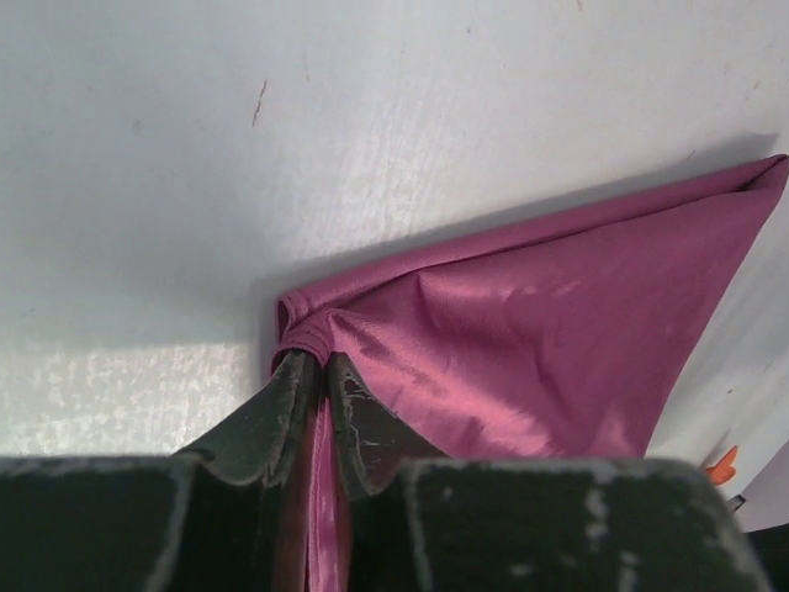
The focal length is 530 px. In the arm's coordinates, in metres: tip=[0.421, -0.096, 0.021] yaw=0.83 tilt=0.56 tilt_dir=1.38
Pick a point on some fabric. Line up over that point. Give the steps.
Fabric: at (515, 332)
Going straight down, the gripper lands at: (304, 344)
Error right in the picture: about 0.088 m
Error up in the picture: about -0.027 m (measured parallel to the ground, though from here the point appears above the landing spot)
Picture right, in the arm's axes = (cos(yaw), sin(yaw)) = (cos(0.83), sin(0.83)) = (0.675, 0.738)
Picture up, in the arm's axes = (-sin(yaw), cos(yaw)) = (-0.738, 0.675)
Move = error right * picture right + error up * picture up = 0.088 * (0.675, 0.738) + (-0.027) * (-0.738, 0.675) = (0.079, 0.047) m
New position = tip + move = (0.421, -0.096) + (0.079, 0.047) = (0.500, -0.049) m
Distance to move = sqrt(0.079^2 + 0.047^2) = 0.092 m
Already lined up (within 0.02 m)? 0.092 >= 0.02, so no
